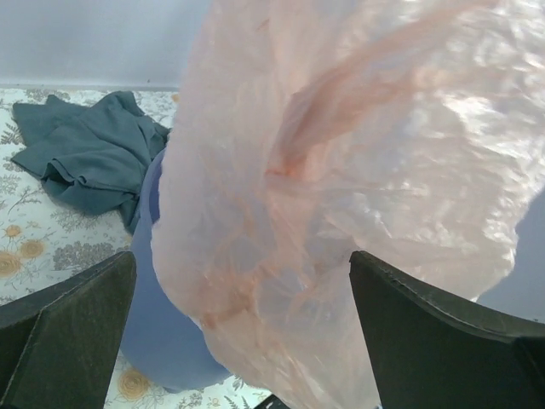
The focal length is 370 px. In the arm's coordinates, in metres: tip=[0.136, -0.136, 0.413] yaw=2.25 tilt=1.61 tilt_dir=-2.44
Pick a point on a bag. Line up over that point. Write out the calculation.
Bag: pixel (377, 115)
Going straight down, the gripper lands: below the image
Offset right in the image ~ 0.030 m
Offset up in the image ~ 0.042 m
Image right, in the arm's axes = (cos(yaw), sin(yaw)) = (cos(2.25), sin(2.25)) = (-0.628, 0.778)
Image up, in the arm's axes = (-sin(yaw), cos(yaw)) = (-0.778, -0.628)
Move = offset right * image right + offset up * image up = 0.030 * (-0.628, 0.778) + 0.042 * (-0.778, -0.628) = (-0.052, -0.003) m
New position = tip + move = (0.136, -0.136) + (-0.052, -0.003) = (0.084, -0.139) m
Distance to move = sqrt((-0.052)**2 + (-0.003)**2) = 0.052 m
Lined up to begin with (within 0.02 m)? 0.052 >= 0.02, so no
